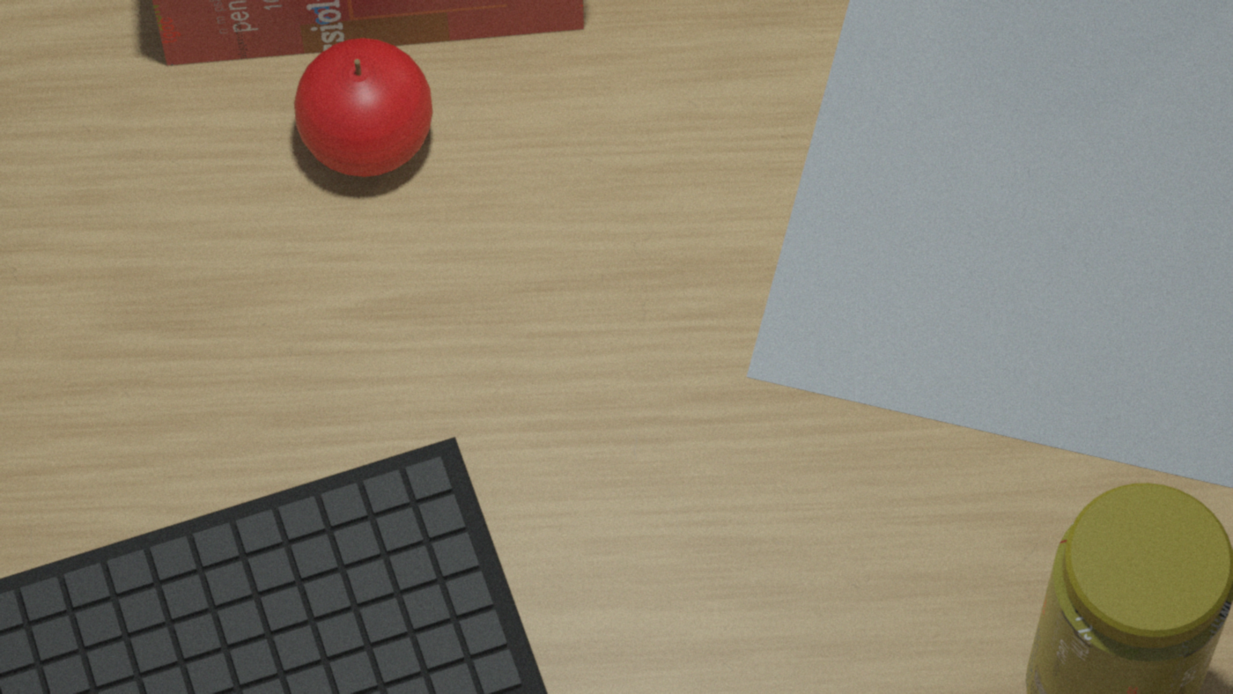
How far is the jar located at <1133, 596> from where the picture was taken?
Roughly 1.33m.
Who is nearer to the camera, point <1172, 512> or point <994, 199>?
Point <1172, 512>.
Is the camera more than 0.5m away from point <1200, 544>?
Yes.
